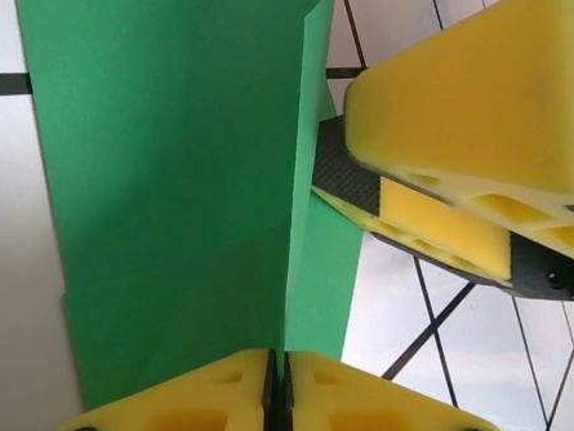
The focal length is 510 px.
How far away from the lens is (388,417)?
7.2cm

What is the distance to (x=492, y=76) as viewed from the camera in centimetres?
7.6

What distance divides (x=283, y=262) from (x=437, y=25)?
0.193 meters

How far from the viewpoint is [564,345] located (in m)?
0.344

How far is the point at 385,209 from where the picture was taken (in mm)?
130

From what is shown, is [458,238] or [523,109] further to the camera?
[458,238]

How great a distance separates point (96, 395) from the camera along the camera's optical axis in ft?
0.297

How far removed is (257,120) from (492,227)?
0.068m

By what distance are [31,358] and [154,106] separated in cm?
5.6

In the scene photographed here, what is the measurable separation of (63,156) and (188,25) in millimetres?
48

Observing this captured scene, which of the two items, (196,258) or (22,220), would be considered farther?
(196,258)

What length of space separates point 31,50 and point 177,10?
1.57 inches

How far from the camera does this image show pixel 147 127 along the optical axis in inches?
4.28

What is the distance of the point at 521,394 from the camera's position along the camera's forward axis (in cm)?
26.4

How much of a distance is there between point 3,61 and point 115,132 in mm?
24

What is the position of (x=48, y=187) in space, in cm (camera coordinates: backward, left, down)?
(-9.1, 4.3, -0.5)

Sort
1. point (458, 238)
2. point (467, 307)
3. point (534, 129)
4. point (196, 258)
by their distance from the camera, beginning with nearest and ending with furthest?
point (534, 129), point (196, 258), point (458, 238), point (467, 307)

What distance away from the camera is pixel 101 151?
0.099 metres

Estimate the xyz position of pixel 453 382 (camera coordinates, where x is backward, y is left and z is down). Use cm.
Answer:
(-20.4, -6.5, 6.5)

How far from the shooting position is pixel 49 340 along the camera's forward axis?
3.41 inches

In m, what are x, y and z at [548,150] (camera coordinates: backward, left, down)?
(-0.070, -0.036, -0.009)

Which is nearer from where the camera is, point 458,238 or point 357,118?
point 357,118

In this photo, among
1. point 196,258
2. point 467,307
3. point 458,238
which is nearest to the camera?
point 196,258
